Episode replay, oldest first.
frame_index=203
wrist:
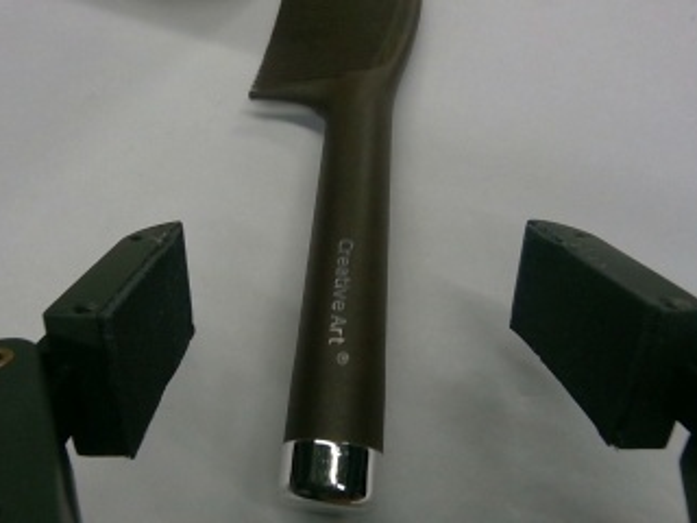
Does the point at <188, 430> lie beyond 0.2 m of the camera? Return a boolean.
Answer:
false
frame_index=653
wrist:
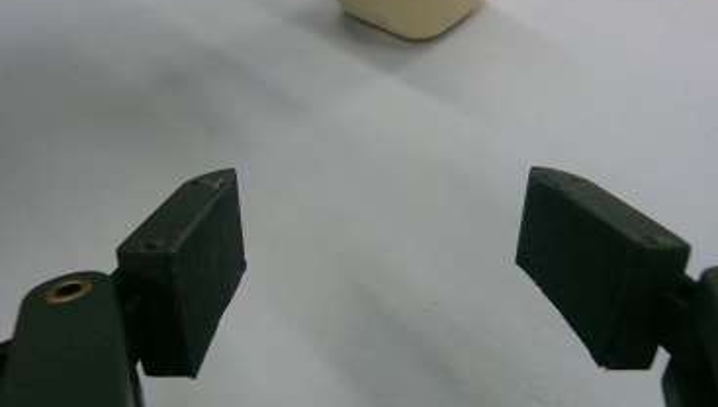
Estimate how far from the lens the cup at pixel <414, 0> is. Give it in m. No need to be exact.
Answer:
0.23 m
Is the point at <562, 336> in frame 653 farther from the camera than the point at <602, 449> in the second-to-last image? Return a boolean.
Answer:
true
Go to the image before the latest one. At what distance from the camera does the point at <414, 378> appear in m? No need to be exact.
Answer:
0.11 m
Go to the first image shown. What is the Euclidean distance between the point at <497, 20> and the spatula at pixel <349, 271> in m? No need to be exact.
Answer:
0.12 m
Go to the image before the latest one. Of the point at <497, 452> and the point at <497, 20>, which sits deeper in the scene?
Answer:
the point at <497, 20>
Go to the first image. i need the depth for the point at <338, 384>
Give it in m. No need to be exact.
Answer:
0.09 m
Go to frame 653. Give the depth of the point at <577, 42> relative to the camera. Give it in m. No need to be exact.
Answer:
0.26 m
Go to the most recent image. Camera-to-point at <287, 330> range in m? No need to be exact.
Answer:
0.16 m
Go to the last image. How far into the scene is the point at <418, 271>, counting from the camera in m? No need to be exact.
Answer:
0.17 m
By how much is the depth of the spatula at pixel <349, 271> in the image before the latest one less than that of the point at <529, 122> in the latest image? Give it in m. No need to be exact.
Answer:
0.11 m
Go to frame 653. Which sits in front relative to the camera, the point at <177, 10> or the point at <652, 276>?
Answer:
the point at <652, 276>
